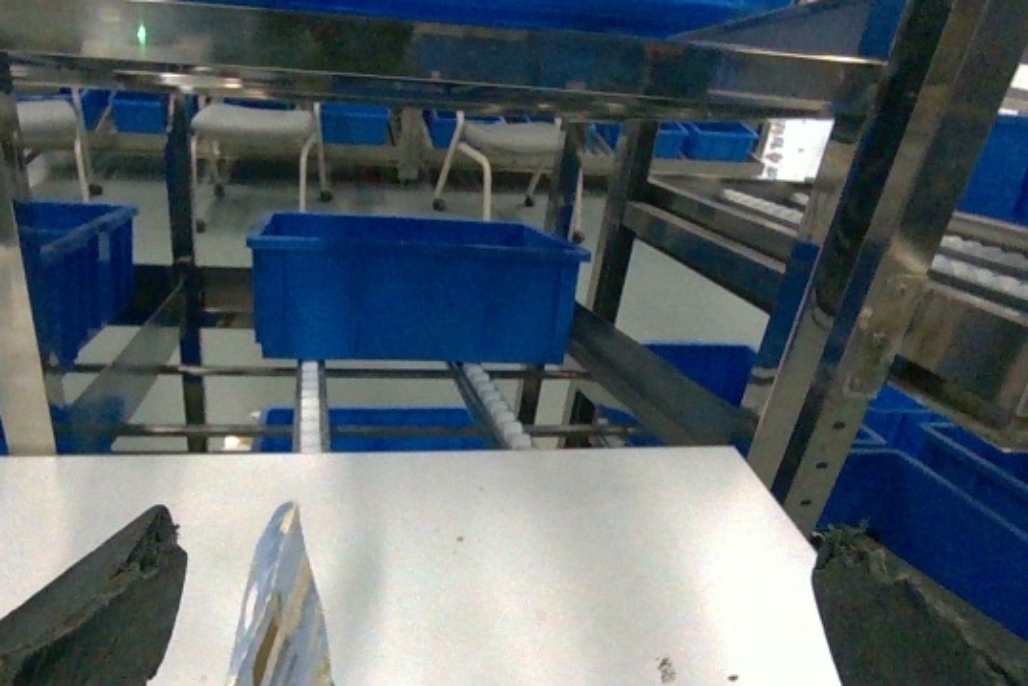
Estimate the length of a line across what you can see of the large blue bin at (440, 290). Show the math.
Physical size ≈ 44.4 cm
Opposite edges: (255, 284), (574, 296)
Size in the image = √((574 - 255)² + (296 - 284)²) = 319 px
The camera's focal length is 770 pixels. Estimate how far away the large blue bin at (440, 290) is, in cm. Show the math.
Distance = focal length · physical size / size in the image = 770 · 44.4 / 319 = 107.2 cm
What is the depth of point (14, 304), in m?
0.55
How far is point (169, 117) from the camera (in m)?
1.19
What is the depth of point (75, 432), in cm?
65.0
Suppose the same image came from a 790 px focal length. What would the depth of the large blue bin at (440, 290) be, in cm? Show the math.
Distance = focal length · physical size / size in the image = 790 · 44.4 / 319 = 110.0 cm
